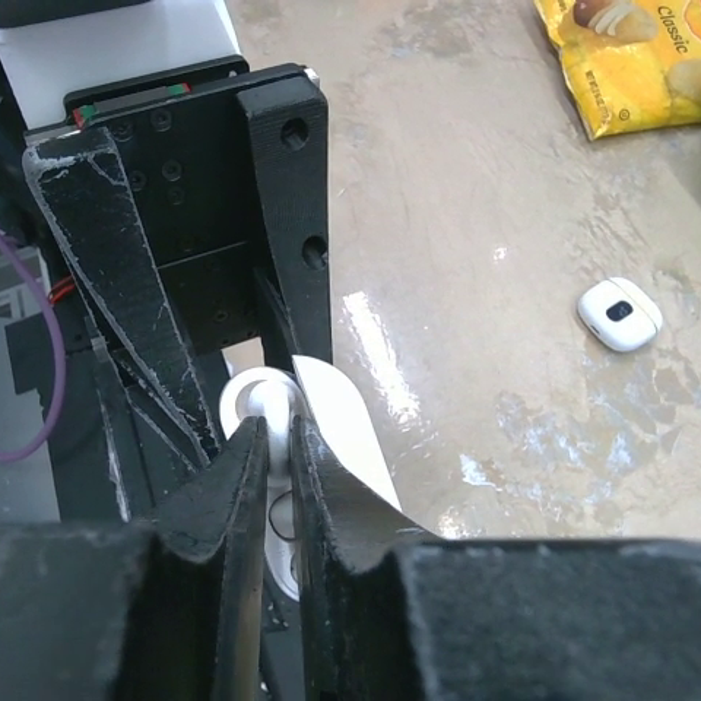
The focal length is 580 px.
Measure the width of the white charging case from the image. Use cm. Answer in JSON.
=> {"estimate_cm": 5.2}
the depth at the white charging case in cm? Answer in JSON.
=> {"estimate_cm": 40.6}
